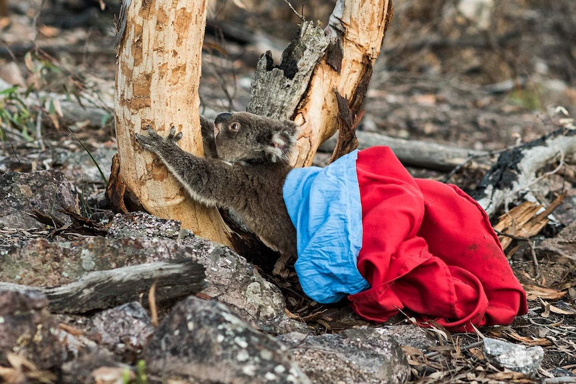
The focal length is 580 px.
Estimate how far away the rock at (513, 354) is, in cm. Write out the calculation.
Endpoints: (482, 350), (543, 360)
Physical size ≈ 29.5 cm
Size in pixels = √((543 − 482)² + (360 − 350)²) = 62 px
Distance = focal length × physical size / size in pixels = 580 × 29.5 / 62 = 276.0 cm
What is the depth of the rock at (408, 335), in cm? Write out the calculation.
Endpoints: (375, 329), (433, 337)
Physical size ≈ 32.0 cm
Size in pixels = √((433 − 375)² + (337 − 329)²) = 59 px
Distance = focal length × physical size / size in pixels = 580 × 32.0 / 59 = 314.6 cm
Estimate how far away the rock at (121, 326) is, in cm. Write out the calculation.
Endpoints: (90, 327), (154, 327)
Physical size ≈ 26.3 cm
Size in pixels = 154 − 90 = 64 px
Distance = focal length × physical size / size in pixels = 580 × 26.3 / 64 = 238.3 cm
